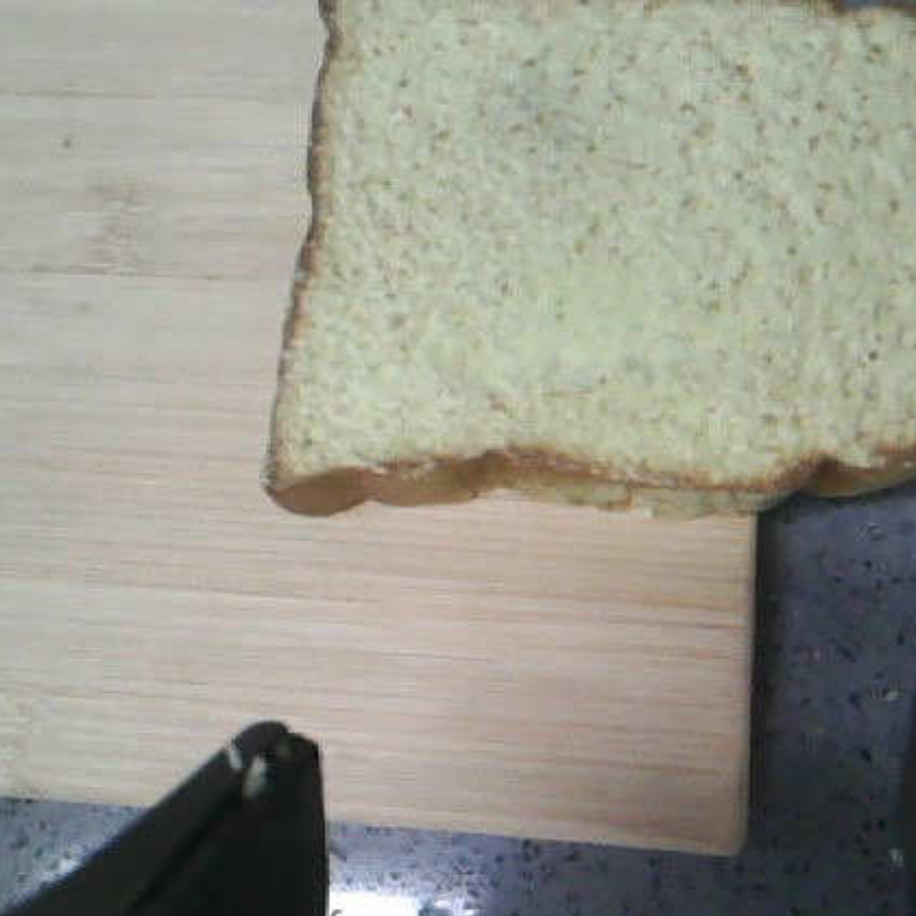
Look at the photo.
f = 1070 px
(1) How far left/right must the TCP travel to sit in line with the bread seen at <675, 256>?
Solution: 1.4 centimetres to the right
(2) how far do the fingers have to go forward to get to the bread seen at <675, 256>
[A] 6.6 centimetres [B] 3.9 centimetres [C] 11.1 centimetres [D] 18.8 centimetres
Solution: [C] 11.1 centimetres
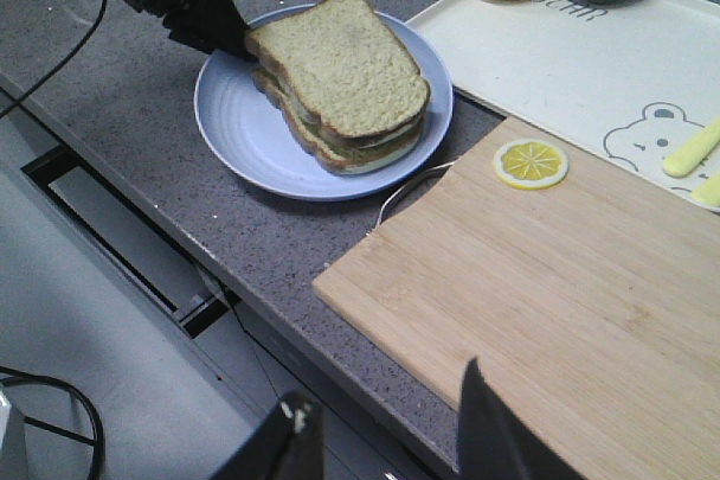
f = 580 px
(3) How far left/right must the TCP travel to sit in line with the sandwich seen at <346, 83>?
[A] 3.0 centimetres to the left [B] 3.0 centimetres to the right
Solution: [A] 3.0 centimetres to the left
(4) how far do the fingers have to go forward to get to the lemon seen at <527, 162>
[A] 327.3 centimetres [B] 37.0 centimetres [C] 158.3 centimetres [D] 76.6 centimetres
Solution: [B] 37.0 centimetres
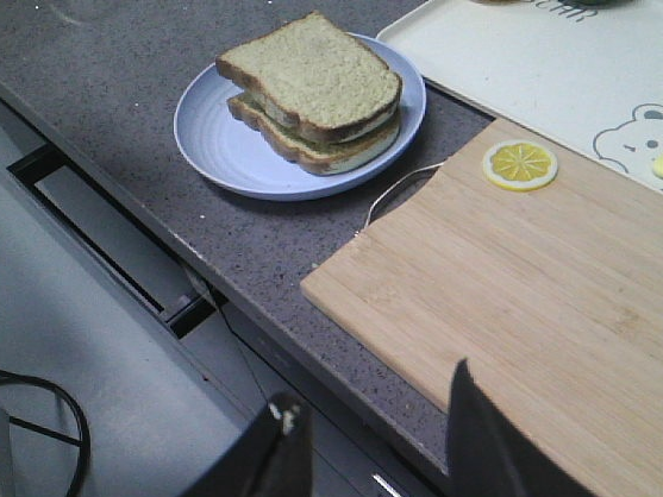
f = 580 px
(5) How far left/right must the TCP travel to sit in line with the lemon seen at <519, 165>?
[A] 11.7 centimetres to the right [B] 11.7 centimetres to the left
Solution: [A] 11.7 centimetres to the right
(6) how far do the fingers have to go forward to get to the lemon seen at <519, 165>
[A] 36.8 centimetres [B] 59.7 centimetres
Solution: [A] 36.8 centimetres
